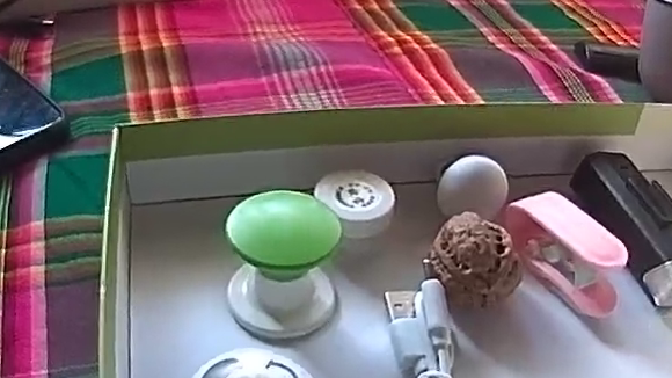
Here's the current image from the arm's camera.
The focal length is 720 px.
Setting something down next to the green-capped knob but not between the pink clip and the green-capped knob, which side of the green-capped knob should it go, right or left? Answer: left
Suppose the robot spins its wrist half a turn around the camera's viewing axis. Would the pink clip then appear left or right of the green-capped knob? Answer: left
